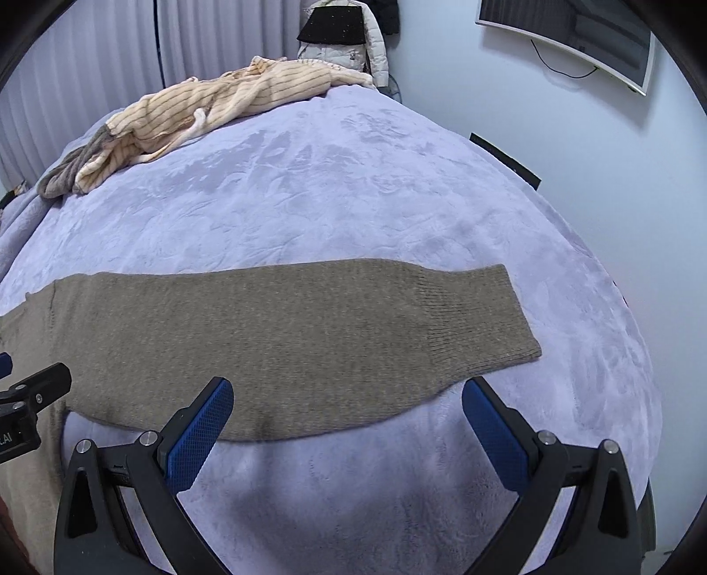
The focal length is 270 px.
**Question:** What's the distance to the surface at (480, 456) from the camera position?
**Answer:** 124 millimetres.

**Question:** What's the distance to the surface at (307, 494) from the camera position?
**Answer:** 119 millimetres.

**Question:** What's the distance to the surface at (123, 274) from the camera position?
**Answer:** 199 millimetres.

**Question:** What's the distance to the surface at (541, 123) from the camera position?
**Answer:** 653 millimetres.

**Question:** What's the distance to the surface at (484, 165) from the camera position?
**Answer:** 282 millimetres.

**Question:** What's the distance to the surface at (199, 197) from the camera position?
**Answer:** 266 millimetres.

